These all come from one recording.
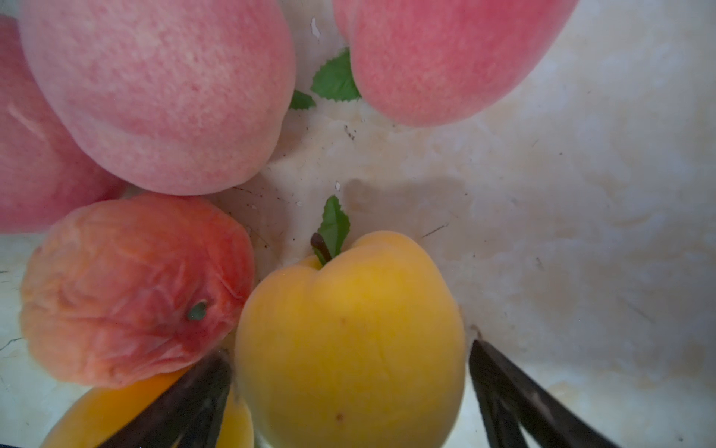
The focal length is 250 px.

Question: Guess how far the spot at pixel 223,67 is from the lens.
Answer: Close to 71 mm.

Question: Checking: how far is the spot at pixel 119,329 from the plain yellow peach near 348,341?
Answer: My estimate is 71 mm.

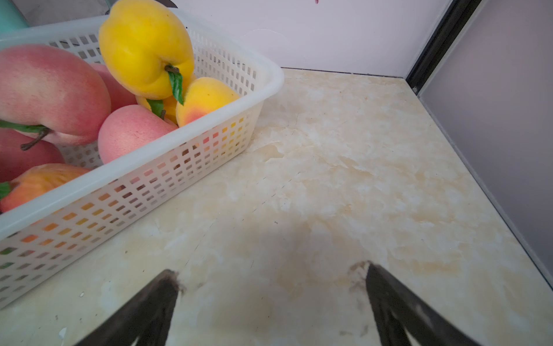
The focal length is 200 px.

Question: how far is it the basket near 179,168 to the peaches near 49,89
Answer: Estimated: 112 mm.

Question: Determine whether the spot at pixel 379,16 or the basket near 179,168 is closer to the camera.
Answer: Should be the basket near 179,168.

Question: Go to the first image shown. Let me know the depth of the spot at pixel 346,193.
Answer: Around 138 mm.

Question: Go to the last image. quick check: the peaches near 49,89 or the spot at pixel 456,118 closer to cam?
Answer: The peaches near 49,89 are closer to the camera.

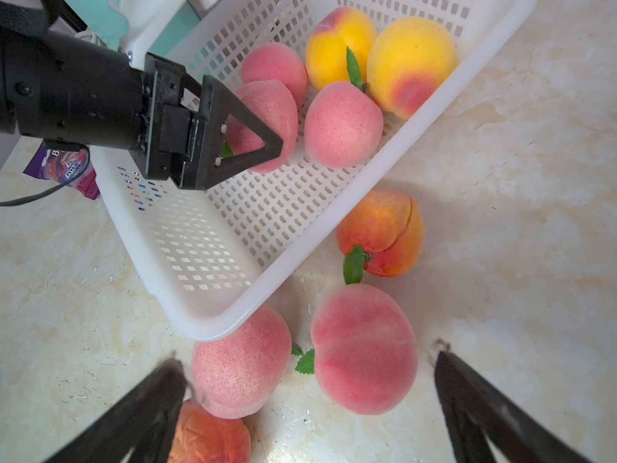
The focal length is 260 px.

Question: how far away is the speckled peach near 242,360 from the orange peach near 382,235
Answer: Roughly 134 mm.

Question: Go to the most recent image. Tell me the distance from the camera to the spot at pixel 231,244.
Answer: Maybe 295 mm.

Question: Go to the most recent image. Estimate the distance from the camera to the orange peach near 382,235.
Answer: Approximately 200 mm.

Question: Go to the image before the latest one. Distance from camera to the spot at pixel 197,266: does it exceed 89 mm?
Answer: yes

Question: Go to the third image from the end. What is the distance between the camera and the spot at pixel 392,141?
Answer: Roughly 136 mm.

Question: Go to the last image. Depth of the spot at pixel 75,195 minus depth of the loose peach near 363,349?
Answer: by 243 mm

